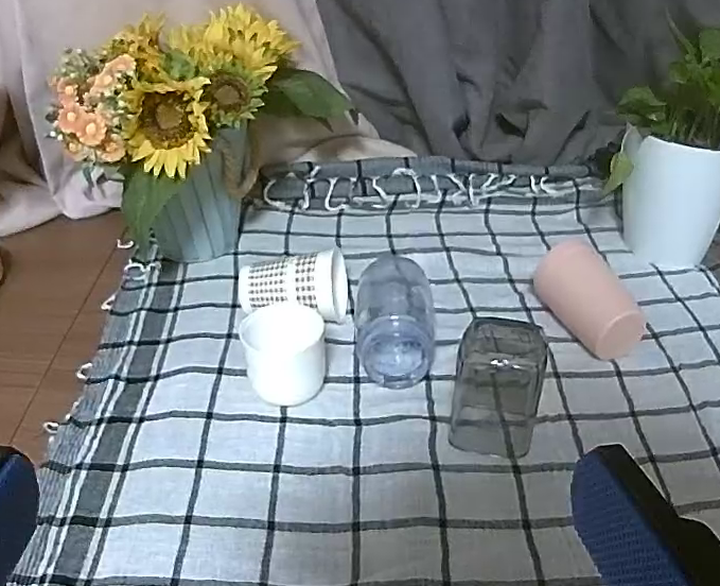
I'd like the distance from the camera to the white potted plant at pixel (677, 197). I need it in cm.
64.3
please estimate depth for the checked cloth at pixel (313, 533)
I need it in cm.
42.4
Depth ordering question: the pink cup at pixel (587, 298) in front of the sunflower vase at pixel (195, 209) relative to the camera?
Yep.
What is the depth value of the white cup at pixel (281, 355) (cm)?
49.3
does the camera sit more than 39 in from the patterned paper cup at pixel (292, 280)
Nope.
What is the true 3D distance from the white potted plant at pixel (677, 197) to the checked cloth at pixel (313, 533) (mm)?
508
